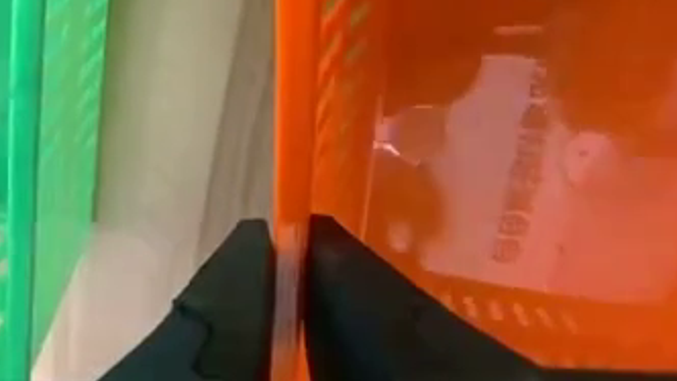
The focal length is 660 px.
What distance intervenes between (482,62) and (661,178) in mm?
47

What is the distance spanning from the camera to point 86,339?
189 millimetres

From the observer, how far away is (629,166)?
15.3cm

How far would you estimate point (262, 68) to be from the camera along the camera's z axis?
14.8cm

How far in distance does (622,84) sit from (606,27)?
13mm

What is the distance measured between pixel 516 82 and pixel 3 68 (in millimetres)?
120

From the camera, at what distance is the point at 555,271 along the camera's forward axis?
0.166 metres

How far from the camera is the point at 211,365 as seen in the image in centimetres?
6.1

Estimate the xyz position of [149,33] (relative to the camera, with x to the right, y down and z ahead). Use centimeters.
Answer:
(-4.3, -3.6, 14.6)

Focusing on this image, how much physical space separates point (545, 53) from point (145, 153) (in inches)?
3.68

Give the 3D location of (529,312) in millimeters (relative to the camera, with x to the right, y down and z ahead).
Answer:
(45, 29, 171)

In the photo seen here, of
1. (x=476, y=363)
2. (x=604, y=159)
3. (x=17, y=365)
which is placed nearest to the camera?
(x=476, y=363)

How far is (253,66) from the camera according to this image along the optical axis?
14.8cm

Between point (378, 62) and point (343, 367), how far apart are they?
80mm

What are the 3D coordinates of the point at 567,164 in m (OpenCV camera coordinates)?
(0.049, -0.006, 0.153)

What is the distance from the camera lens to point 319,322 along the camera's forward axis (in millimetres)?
85

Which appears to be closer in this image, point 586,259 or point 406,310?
point 406,310

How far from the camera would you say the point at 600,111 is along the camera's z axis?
0.147 metres

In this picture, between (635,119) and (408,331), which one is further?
(635,119)

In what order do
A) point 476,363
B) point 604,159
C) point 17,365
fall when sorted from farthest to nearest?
point 604,159 → point 17,365 → point 476,363

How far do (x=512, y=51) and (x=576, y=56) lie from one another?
0.040ft

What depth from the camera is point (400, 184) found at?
157 millimetres

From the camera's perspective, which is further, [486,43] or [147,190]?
[147,190]
